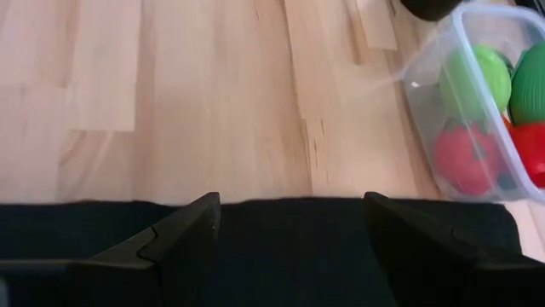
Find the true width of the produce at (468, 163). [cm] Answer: That'd be about 5.7 cm.
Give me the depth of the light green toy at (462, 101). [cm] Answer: Depth: 22.1 cm.
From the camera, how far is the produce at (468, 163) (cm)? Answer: It's roughly 22.7 cm from the lens.
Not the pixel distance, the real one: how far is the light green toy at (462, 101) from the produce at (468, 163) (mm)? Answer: Around 51 mm.
